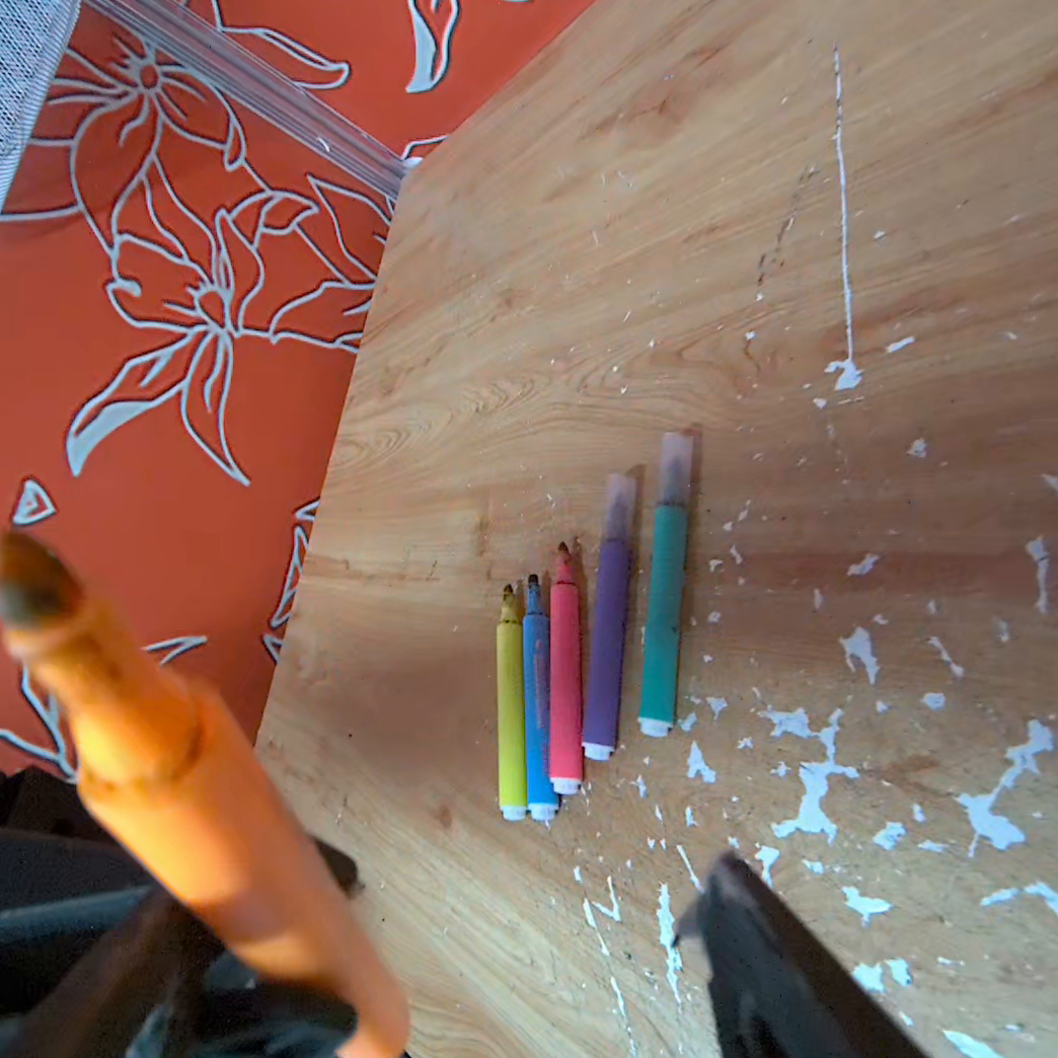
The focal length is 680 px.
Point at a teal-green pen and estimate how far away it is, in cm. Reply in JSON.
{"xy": [678, 446], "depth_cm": 33.7}
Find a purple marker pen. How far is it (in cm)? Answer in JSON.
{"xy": [617, 560], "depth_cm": 34.6}
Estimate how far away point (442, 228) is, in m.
0.689
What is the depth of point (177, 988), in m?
0.086
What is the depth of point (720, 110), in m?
0.395
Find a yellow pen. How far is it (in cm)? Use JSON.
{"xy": [510, 598], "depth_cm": 41.1}
